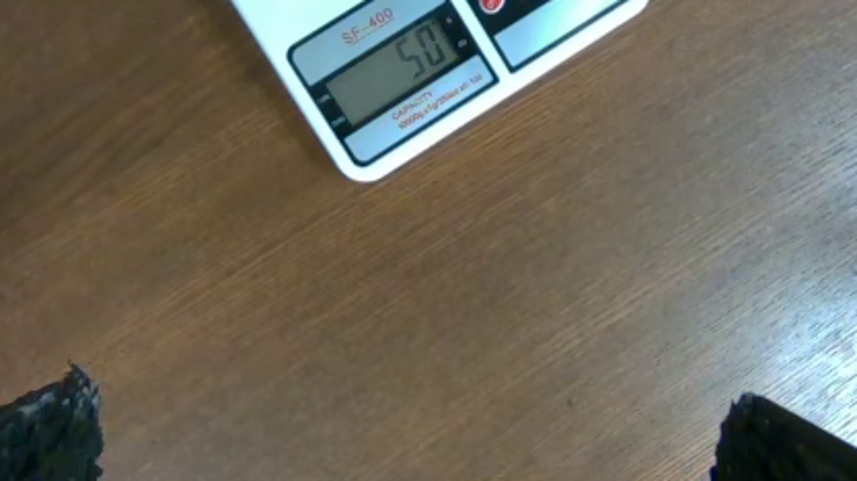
Distance from the fingertips to the scale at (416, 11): 203 mm.
